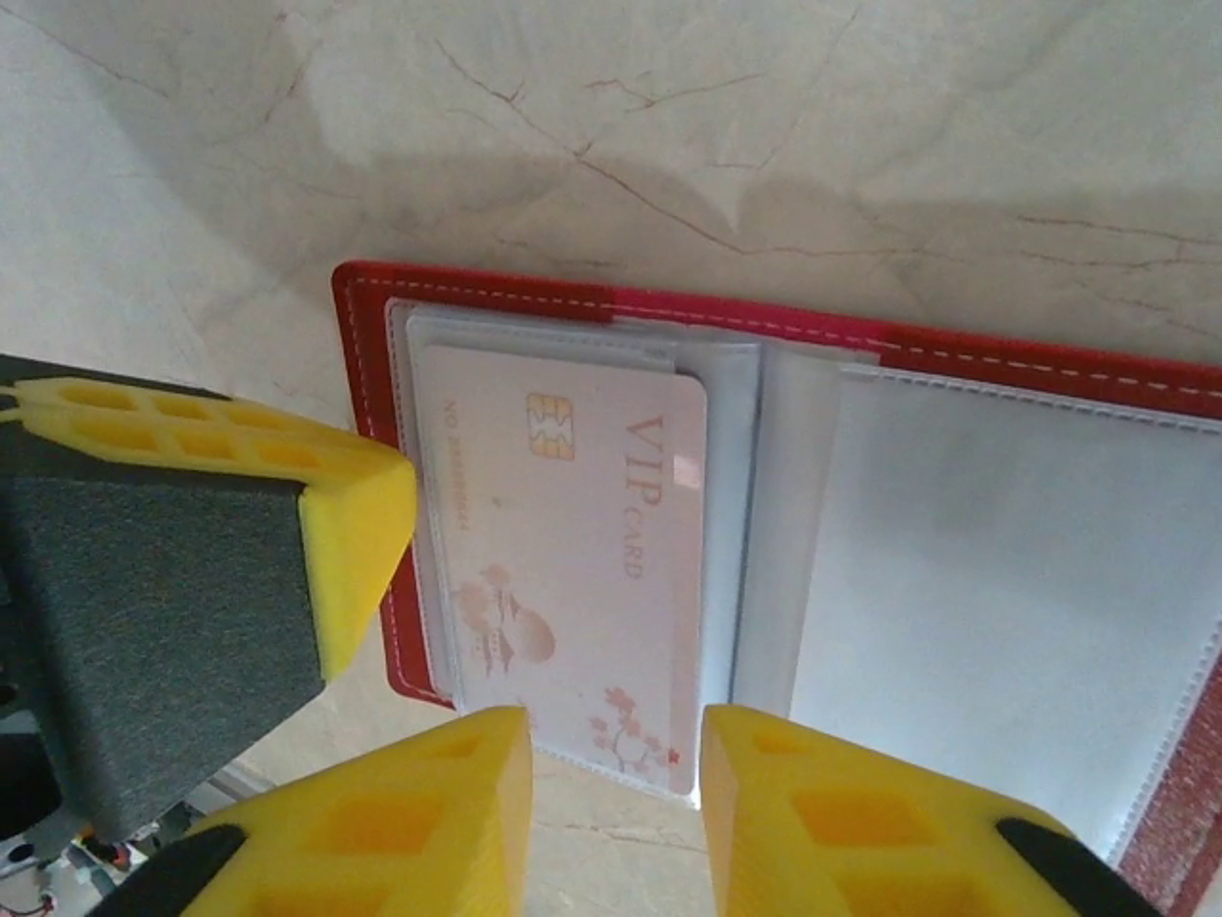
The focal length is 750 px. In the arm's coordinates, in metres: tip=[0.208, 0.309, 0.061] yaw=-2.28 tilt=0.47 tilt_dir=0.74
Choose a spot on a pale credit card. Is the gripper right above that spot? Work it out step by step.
Pale credit card: pixel (573, 554)
Where the gripper would land: (723, 581)
Gap right in the picture ~ -0.028 m
Gap up in the picture ~ -0.001 m
Picture right, in the arm's axes = (cos(yaw), sin(yaw)) = (cos(-2.28), sin(-2.28)) = (-0.651, -0.759)
Picture up, in the arm's axes = (-sin(yaw), cos(yaw)) = (0.759, -0.651)
Move = gap right * picture right + gap up * picture up = -0.028 * (-0.651, -0.759) + (-0.001) * (0.759, -0.651) = (0.017, 0.022) m
Goal = tip + move = (0.208, 0.309) + (0.017, 0.022) = (0.225, 0.331) m
Length of the move = sqrt(0.017**2 + 0.022**2) = 0.028 m
Lined up (within 0.02 m)? 0.028 >= 0.02, so no
